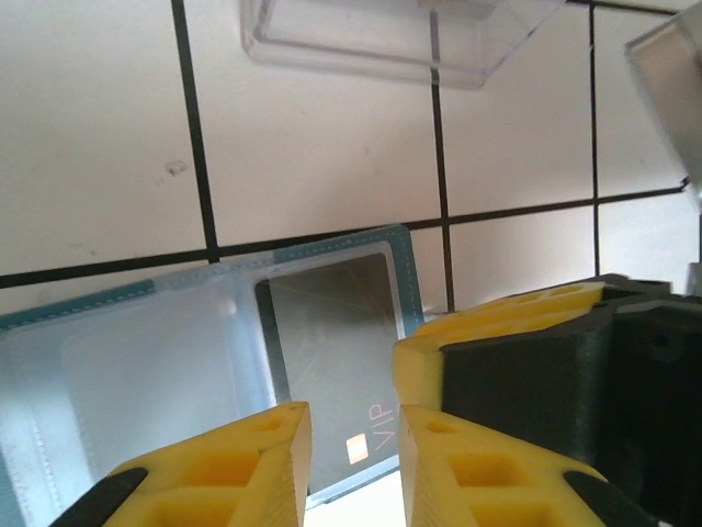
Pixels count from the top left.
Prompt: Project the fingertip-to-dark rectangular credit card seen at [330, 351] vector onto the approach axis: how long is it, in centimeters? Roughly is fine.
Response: Something like 7 cm.

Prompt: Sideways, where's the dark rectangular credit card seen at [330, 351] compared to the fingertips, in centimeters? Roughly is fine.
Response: Best guess: 1 cm left.

